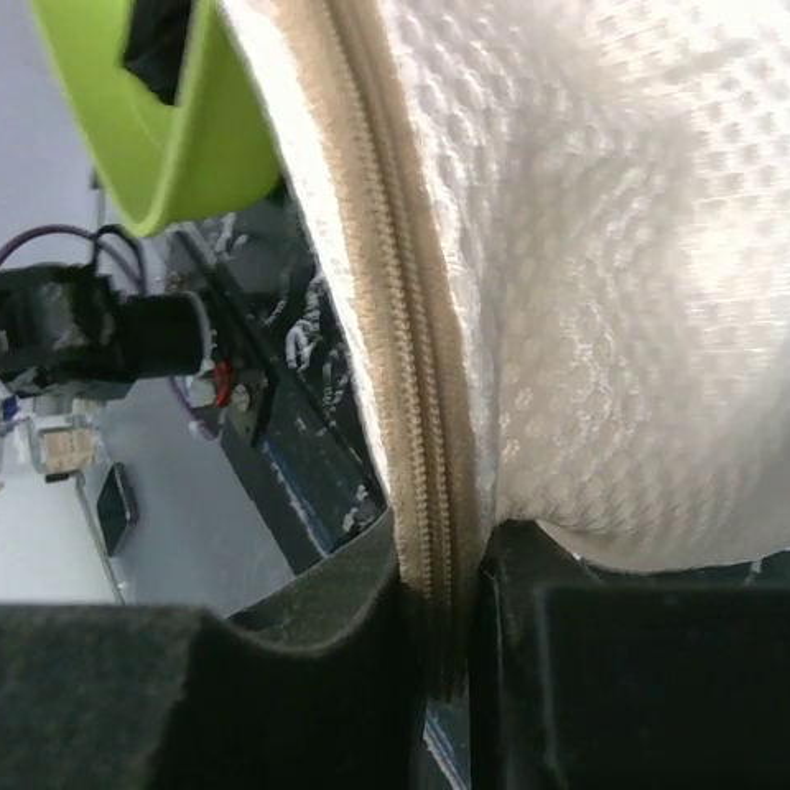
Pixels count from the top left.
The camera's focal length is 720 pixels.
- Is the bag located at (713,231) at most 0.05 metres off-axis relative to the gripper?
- no
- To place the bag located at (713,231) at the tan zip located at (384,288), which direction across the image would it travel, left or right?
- left
